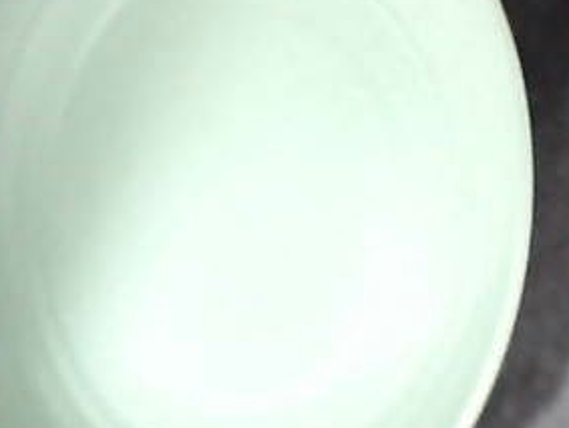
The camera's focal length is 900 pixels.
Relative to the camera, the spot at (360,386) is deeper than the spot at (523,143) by 45 millimeters.
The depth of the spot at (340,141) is 240 millimeters.
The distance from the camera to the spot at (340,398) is 235 millimeters.
